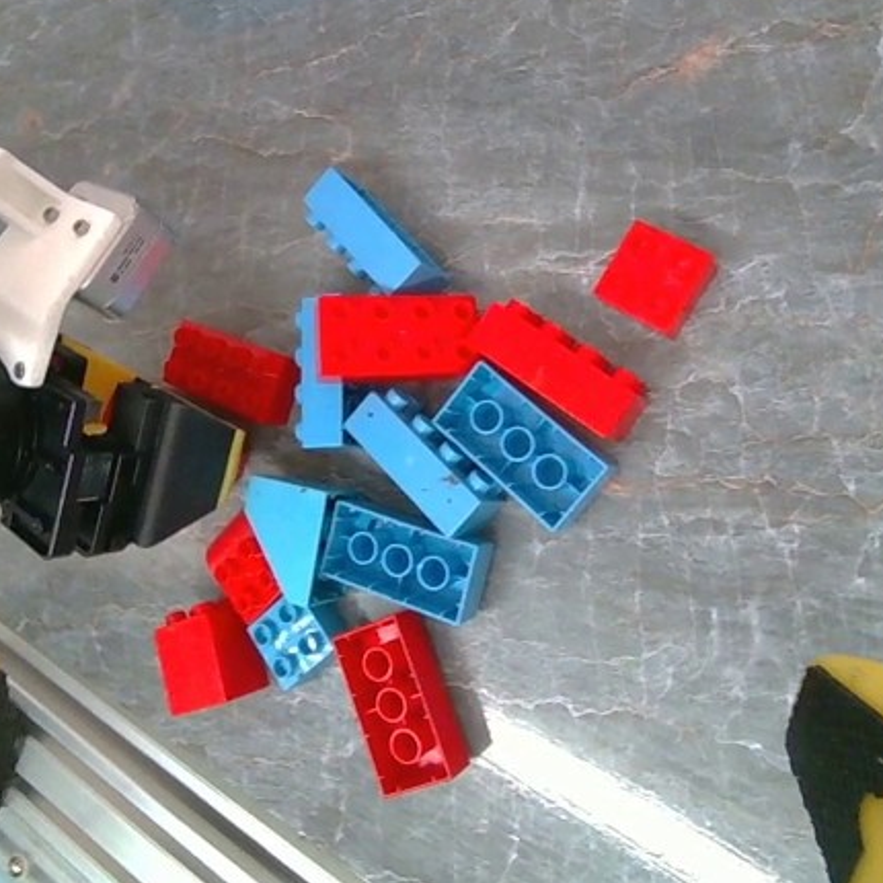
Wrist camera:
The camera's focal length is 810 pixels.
Is 'go right' good advice for getting the gripper to the red lego at (656, 278), judging by the camera view?
yes

To separate the small red studded plastic brick at (376, 339) from the red lego at (656, 278) by inserting the gripper between them, on which side of the small red studded plastic brick at (376, 339) does it enter in the image, left or right?
right

